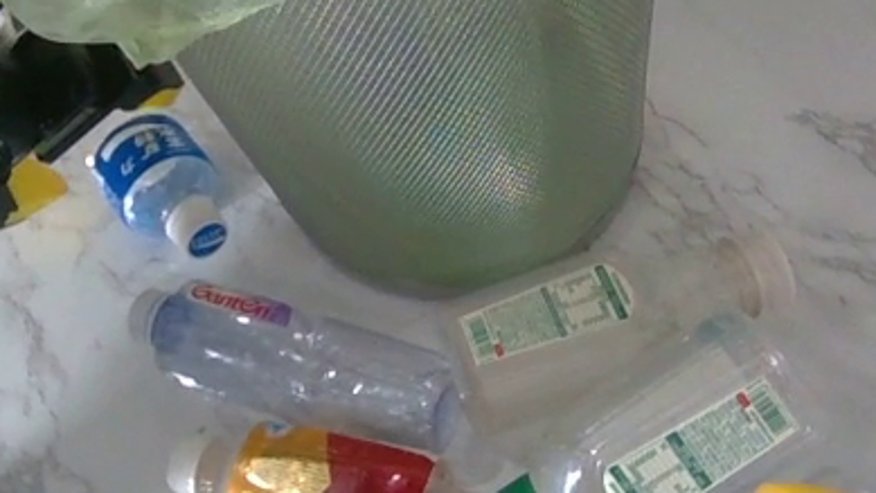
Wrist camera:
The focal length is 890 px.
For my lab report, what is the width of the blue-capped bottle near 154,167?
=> I'd put it at 6.1 cm.
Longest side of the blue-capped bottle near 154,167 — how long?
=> Around 9.4 cm long.
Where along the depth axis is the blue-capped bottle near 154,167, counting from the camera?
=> 50.8 cm or so.
